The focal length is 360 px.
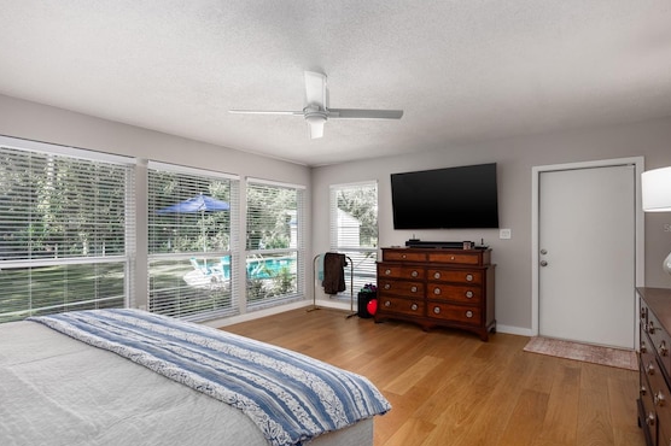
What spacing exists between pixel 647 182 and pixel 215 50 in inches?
103

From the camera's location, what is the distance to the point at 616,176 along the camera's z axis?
13.1 ft

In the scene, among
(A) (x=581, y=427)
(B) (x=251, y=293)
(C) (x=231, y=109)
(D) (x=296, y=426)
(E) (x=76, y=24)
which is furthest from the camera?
(B) (x=251, y=293)

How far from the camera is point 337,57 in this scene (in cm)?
240

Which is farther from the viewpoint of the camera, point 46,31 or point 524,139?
point 524,139

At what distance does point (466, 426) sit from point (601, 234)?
113 inches

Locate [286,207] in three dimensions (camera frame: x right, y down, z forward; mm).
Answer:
(-805, -244, 5893)

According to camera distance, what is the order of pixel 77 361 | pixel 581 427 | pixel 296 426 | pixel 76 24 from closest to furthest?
1. pixel 296 426
2. pixel 77 361
3. pixel 76 24
4. pixel 581 427

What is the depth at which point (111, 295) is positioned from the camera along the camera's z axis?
3698mm

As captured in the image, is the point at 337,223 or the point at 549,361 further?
the point at 337,223

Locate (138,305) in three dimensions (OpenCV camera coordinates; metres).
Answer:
(-2.15, 0.90, 3.86)

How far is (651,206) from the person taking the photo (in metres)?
2.03

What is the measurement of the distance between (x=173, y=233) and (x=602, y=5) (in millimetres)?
4201

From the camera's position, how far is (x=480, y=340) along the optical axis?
13.8ft

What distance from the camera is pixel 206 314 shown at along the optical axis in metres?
4.58

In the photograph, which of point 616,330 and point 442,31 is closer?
point 442,31

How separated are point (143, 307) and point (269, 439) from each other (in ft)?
11.4

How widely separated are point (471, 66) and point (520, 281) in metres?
2.92

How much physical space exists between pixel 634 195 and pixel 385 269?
2.77 meters

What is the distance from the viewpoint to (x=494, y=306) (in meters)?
4.62

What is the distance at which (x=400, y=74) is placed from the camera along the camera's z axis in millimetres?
2667

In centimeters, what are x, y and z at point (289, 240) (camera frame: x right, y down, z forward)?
(-77, 29, 592)

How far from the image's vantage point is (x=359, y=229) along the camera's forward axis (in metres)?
5.86
